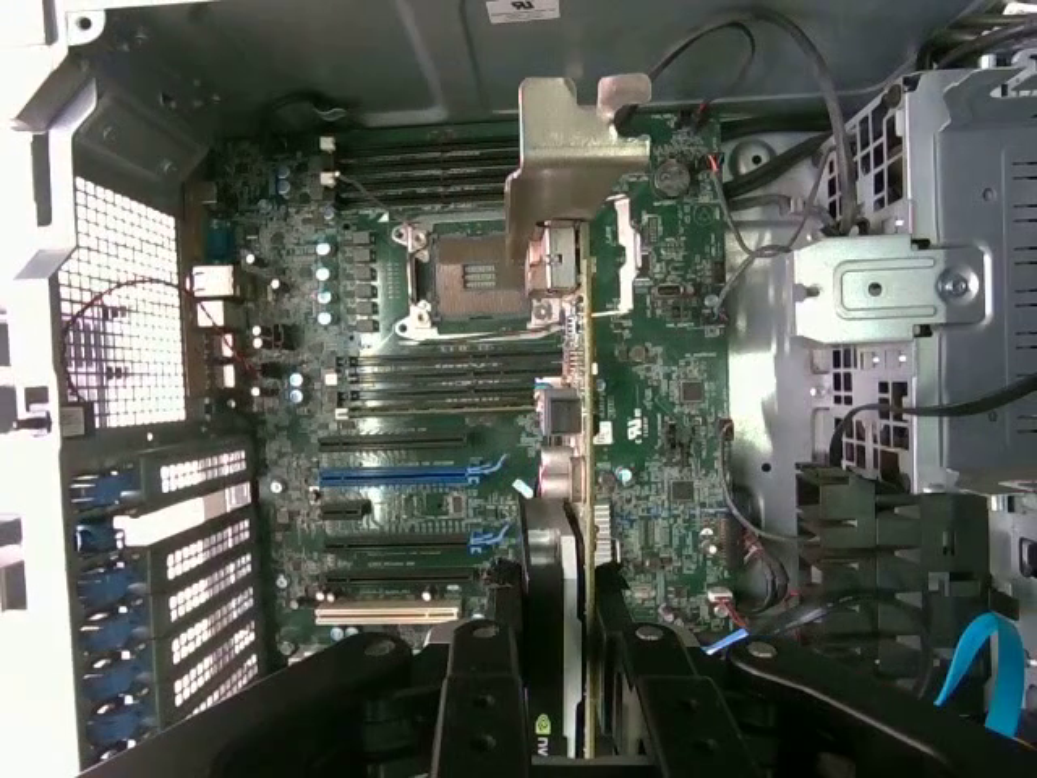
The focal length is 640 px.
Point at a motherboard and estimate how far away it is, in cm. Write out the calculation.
Pixel: (409, 401)
Endpoints: (231, 403), (724, 364)
Apparent size = sqrt((724 - 231)^2 + (403 - 364)^2) = 495 px
Actual size: about 30.0 cm
Distance from the camera = focal length * actual size / apparent size = 640 * 30.0 / 495 = 38.8 cm
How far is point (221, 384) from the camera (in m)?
0.381
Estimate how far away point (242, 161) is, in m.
0.391
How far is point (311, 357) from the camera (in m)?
0.393
